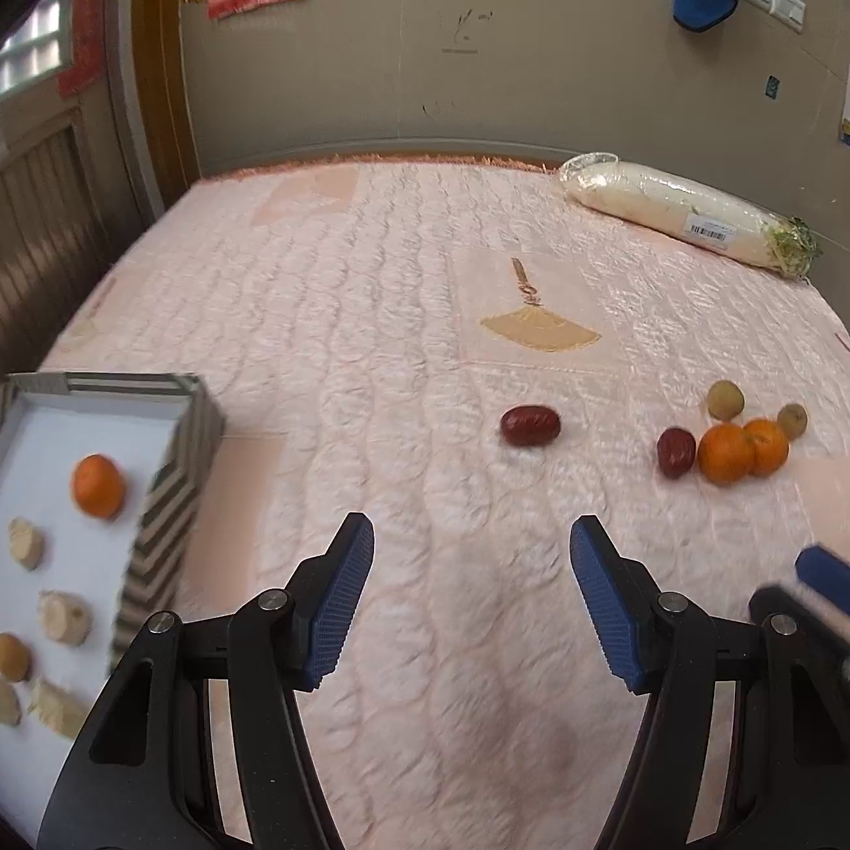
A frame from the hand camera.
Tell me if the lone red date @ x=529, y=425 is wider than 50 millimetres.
no
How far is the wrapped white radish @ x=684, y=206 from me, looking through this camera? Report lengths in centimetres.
31.8
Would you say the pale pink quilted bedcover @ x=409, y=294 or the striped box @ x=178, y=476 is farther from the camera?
pale pink quilted bedcover
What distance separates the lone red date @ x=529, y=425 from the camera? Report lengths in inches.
7.3
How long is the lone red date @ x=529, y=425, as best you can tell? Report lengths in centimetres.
2.9
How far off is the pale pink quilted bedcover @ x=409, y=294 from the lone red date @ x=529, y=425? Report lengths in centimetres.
13.3
